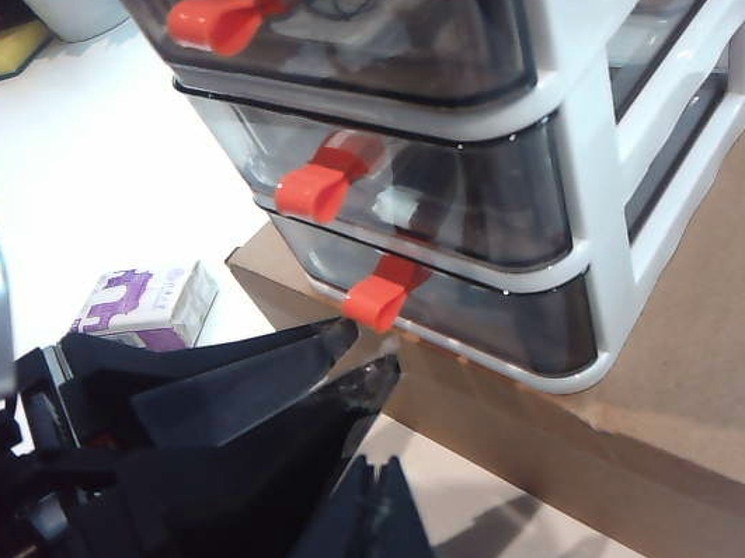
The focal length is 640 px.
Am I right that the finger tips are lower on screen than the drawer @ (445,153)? Yes.
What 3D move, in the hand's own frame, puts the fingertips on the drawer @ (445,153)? Travel 0.9 cm right, 2.0 cm up and 7.6 cm forward.
